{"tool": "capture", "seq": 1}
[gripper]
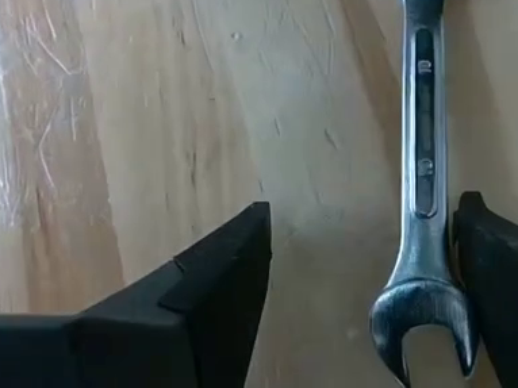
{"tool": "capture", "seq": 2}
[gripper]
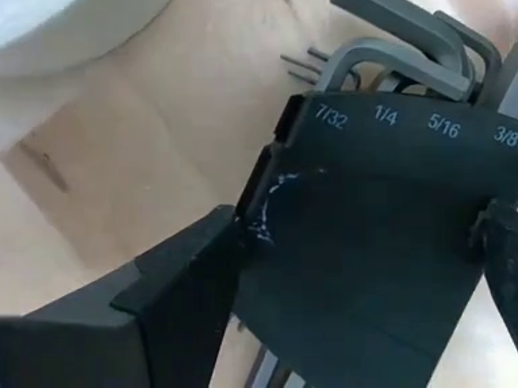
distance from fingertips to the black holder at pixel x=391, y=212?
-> 15 millimetres
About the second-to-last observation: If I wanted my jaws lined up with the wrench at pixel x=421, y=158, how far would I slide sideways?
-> Right by 11 millimetres
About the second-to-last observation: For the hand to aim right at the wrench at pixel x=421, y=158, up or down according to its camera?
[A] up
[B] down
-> [A]
